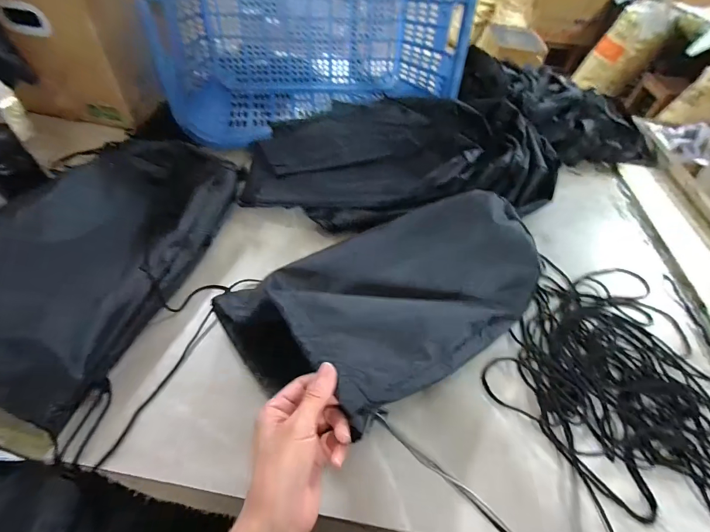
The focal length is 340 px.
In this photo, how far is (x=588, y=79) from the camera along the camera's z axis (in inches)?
87.31

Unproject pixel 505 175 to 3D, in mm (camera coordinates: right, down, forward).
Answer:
(260, -157, 593)

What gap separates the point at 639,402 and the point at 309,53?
964 millimetres

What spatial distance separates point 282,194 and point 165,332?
295 mm

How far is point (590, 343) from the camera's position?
0.460 meters

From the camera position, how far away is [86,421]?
0.360 meters

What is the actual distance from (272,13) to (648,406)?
1.032 metres

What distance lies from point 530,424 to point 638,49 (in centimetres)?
251.1

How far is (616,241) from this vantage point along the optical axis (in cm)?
62.4

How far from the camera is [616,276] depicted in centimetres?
55.1

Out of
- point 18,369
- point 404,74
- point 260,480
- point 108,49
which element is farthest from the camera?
point 404,74

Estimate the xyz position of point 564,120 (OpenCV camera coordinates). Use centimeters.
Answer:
(45.8, -31.9, 74.9)

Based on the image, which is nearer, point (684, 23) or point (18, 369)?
point (18, 369)

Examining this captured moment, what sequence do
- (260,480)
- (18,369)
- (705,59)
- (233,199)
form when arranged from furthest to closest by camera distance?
(705,59), (233,199), (18,369), (260,480)

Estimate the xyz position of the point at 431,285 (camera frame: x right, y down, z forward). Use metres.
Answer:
(0.109, 0.027, 0.489)

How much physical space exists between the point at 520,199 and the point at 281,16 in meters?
0.712

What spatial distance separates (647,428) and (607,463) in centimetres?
7.0

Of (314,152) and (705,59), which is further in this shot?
(705,59)

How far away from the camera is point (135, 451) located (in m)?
0.346

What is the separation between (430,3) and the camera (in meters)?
0.762

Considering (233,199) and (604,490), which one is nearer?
(604,490)

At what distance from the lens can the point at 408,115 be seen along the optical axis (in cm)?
73.4

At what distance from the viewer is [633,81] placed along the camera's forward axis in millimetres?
2046
